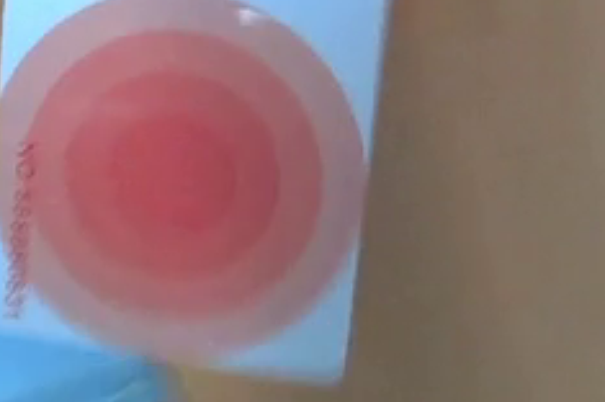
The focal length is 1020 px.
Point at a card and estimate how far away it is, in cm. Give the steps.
Pixel: (186, 88)
Endpoints: (4, 34), (380, 78)
Size in pixels = √((380 − 4)² + (78 − 34)²) = 379 px
Actual size ≈ 5.0 cm
Depth = focal length × actual size ÷ size in pixels = 1020 × 5.0 ÷ 379 = 13.5 cm
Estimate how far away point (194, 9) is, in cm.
13.2
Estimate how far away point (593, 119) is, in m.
0.519
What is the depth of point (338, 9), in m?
0.129
